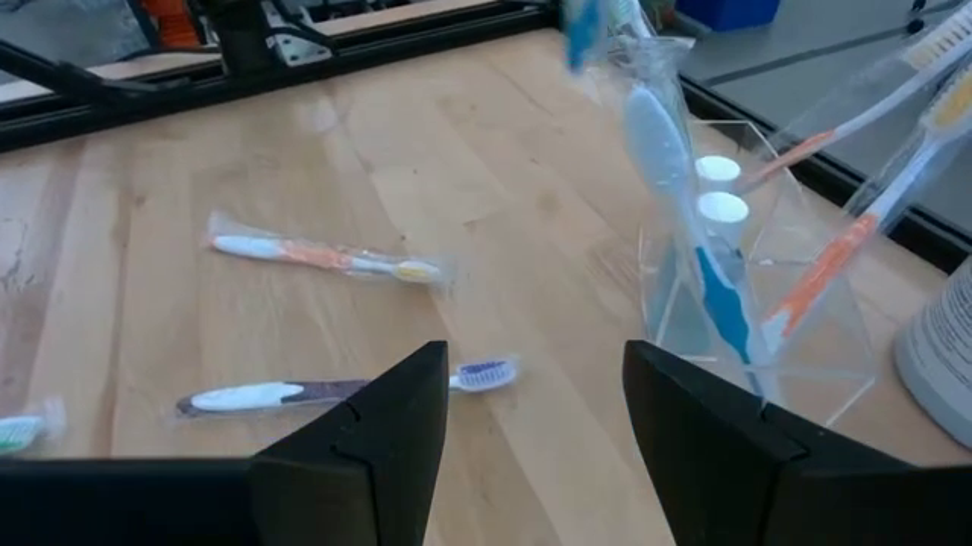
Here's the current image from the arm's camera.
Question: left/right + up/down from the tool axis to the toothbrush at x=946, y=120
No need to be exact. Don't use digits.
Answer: Right: one hundred fifty-seven millimetres / up: forty-seven millimetres

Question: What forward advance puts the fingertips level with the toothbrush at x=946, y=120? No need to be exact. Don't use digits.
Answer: Ninety-two millimetres

